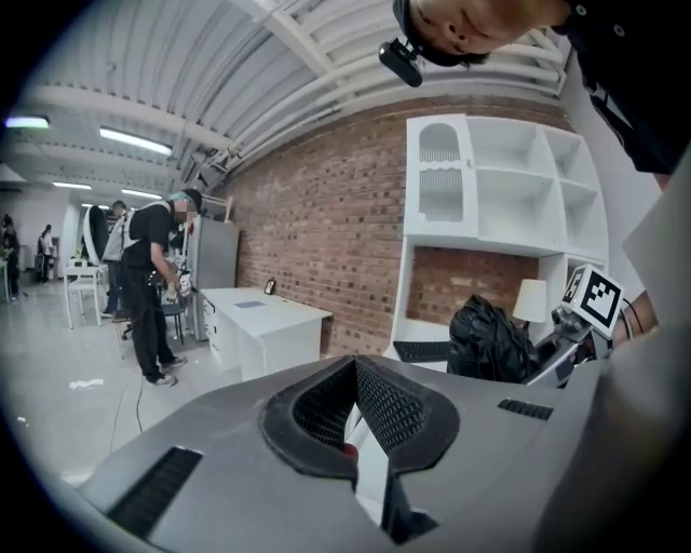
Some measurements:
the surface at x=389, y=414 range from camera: 64 mm
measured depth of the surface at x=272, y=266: 1569 mm
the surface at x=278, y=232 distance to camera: 1539 mm
